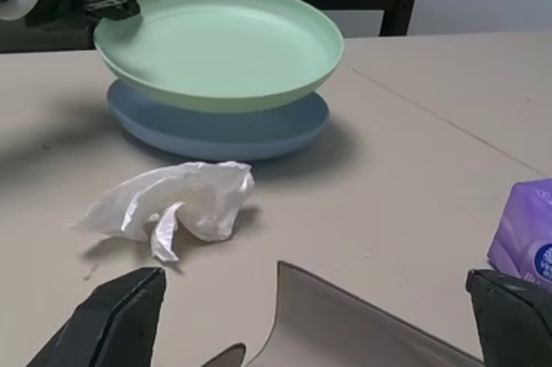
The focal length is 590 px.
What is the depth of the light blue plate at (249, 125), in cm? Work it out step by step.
Real size ≈ 15.9 cm
Edge pixels: (119, 118), (321, 130)
Size in the image = √((321 − 119)² + (130 − 118)²) = 202 px
Depth = focal length × real size / size in the image = 590 × 15.9 / 202 = 46.4 cm
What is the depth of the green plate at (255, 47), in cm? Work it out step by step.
Real size ≈ 19.1 cm
Edge pixels: (98, 47), (342, 47)
Size in the image = 342 − 98 = 244 px
Depth = focal length × real size / size in the image = 590 × 19.1 / 244 = 46.2 cm
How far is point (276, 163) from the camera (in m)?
0.469
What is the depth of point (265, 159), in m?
0.470
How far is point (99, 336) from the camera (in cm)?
9.4
